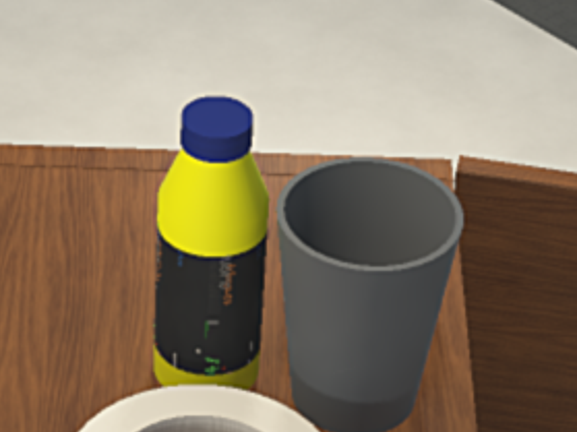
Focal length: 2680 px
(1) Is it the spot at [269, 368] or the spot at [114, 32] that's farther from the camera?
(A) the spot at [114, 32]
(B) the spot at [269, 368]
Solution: (A) the spot at [114, 32]
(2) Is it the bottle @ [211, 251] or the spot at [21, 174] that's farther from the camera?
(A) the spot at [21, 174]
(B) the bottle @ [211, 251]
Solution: (A) the spot at [21, 174]
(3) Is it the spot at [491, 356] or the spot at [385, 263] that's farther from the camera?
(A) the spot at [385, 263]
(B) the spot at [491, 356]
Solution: (B) the spot at [491, 356]
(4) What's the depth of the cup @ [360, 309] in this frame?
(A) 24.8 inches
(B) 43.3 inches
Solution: (B) 43.3 inches
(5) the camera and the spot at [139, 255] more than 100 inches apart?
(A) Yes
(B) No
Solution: (B) No
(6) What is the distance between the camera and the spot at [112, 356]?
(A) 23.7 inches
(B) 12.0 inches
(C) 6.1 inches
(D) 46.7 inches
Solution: (D) 46.7 inches
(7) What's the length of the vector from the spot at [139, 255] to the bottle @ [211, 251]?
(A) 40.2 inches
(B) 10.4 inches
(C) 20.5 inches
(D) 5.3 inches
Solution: (D) 5.3 inches
